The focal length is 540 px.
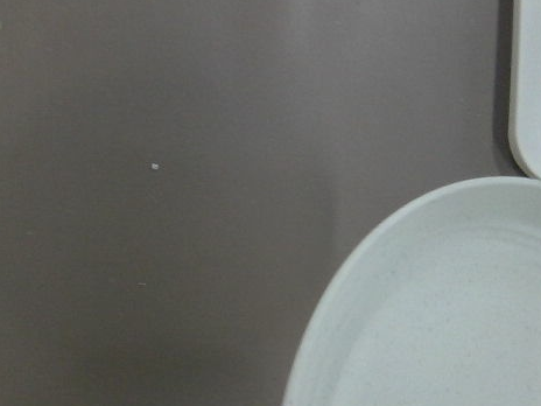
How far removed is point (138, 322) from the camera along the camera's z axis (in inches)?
11.31

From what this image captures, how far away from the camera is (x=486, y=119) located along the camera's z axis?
401 mm

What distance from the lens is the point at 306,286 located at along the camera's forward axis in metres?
0.328

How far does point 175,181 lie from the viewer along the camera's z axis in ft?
1.003

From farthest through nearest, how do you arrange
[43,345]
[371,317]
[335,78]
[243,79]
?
[335,78], [243,79], [43,345], [371,317]

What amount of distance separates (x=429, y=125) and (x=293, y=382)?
0.259m

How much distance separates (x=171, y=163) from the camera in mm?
306

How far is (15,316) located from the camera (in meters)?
0.264

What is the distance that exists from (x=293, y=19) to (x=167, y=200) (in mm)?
145

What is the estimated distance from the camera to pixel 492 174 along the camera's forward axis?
0.396 m

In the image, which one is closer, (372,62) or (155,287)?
(155,287)

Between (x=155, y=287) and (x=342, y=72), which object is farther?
(x=342, y=72)

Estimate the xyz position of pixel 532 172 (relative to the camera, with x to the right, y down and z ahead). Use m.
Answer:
(0.191, -0.023, 0.408)

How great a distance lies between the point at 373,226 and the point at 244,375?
124mm

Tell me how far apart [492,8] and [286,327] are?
0.288m

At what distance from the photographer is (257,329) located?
0.313 m

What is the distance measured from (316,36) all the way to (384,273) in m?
0.210

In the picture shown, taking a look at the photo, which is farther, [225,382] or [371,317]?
[225,382]

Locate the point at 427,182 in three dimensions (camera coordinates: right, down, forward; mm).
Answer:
(105, -14, 373)

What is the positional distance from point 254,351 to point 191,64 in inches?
6.74

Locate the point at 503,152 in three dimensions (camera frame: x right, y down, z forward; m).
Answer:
(0.168, -0.037, 0.403)

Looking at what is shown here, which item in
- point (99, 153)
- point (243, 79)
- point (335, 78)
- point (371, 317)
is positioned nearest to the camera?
point (371, 317)

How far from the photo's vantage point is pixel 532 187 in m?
0.205
